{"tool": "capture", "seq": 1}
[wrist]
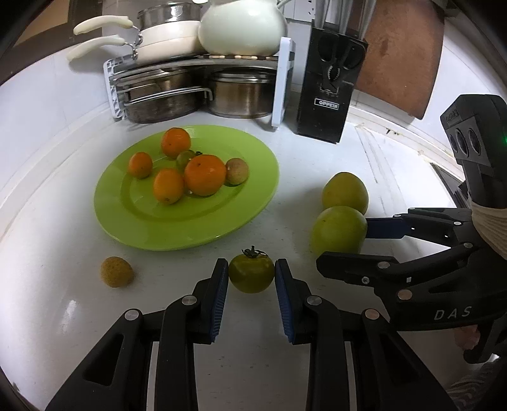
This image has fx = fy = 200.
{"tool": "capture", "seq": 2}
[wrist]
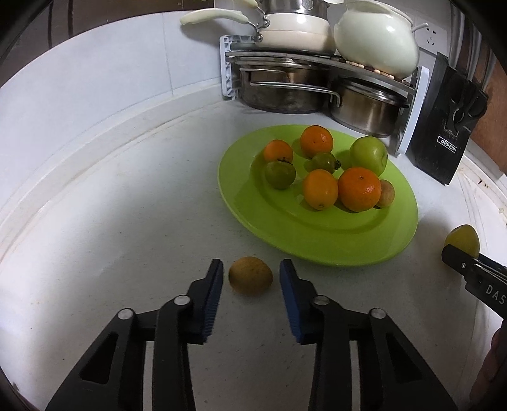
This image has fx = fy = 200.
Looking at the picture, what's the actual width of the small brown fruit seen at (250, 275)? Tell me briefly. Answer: About 0.029 metres.
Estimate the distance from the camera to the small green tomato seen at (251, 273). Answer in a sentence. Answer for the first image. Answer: The small green tomato seen at (251, 273) sits about 0.112 metres away.
